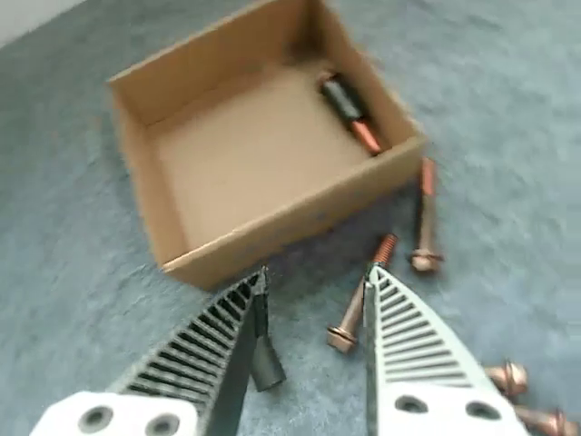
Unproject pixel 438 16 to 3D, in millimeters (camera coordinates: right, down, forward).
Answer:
(107, -146, 298)

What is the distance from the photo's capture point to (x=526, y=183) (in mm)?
241

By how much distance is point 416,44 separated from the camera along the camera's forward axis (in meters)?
0.293

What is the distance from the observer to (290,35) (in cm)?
30.3

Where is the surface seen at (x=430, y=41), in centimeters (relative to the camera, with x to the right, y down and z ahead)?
(10.0, -12.5, 29.2)

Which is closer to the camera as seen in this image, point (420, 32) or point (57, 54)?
point (420, 32)

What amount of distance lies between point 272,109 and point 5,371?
0.844 feet

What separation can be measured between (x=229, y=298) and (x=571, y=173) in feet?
0.730

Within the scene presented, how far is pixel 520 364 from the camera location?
0.687 ft

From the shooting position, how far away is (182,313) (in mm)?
261

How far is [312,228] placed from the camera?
24.9 cm

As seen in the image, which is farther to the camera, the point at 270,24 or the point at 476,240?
the point at 270,24

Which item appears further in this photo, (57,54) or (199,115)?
(57,54)

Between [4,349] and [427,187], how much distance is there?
11.90 inches

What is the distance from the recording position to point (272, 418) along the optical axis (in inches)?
8.99

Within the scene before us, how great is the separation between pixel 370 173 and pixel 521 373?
121 mm

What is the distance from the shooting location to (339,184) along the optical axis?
21.2 centimetres
